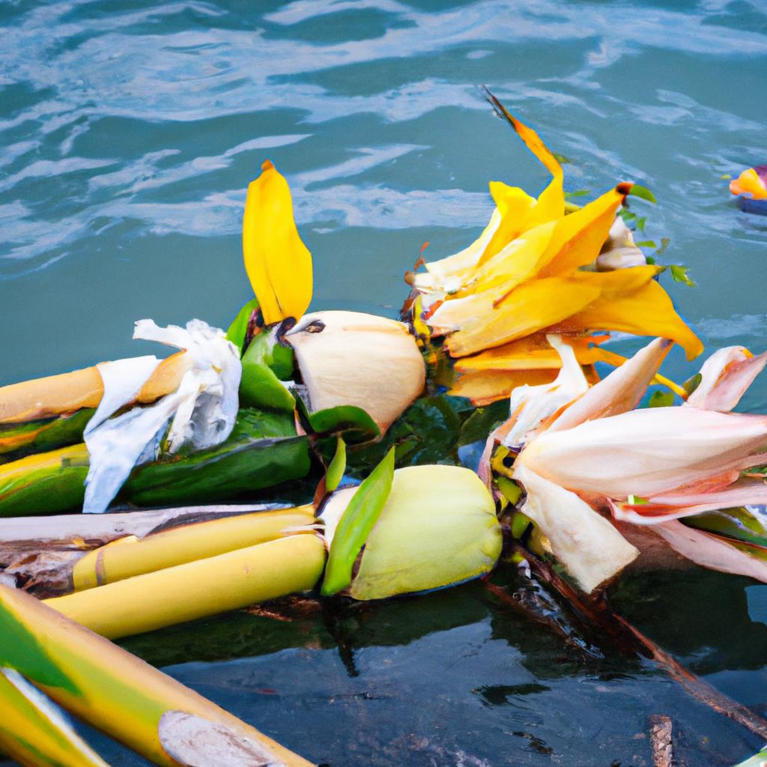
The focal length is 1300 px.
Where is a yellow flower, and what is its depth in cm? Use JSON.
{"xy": [539, 288], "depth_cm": 110.9}
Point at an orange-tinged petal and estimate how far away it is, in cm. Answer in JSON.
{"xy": [511, 314], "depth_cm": 111.7}
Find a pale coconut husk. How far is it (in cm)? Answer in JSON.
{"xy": [358, 363], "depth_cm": 110.9}
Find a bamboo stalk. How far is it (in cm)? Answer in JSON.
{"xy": [198, 588], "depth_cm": 95.5}
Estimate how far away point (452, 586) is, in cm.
103.4
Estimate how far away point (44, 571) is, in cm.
96.9
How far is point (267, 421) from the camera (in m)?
1.07
